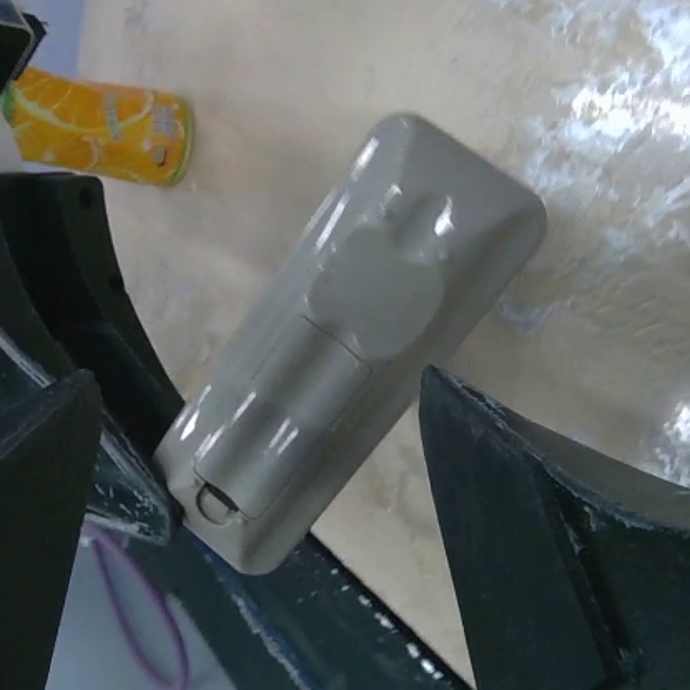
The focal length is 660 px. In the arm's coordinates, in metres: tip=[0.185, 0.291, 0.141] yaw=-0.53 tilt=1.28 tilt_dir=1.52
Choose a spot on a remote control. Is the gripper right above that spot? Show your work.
Remote control: at (351, 345)
Where the gripper would land: (342, 384)
Offset right in the picture: about 0.004 m
Offset up in the picture: about 0.009 m
Picture right, in the arm's axes = (cos(yaw), sin(yaw)) = (cos(-0.53), sin(-0.53)) = (0.863, -0.506)
Picture up, in the arm's axes = (-sin(yaw), cos(yaw)) = (0.506, 0.863)
Move = offset right * picture right + offset up * picture up = 0.004 * (0.863, -0.506) + 0.009 * (0.506, 0.863) = (0.008, 0.006) m
New position = tip + move = (0.185, 0.291) + (0.008, 0.006) = (0.193, 0.297) m
Distance to move = sqrt(0.008^2 + 0.006^2) = 0.010 m
Lined up (within 0.02 m)? 0.010 < 0.02, so yes
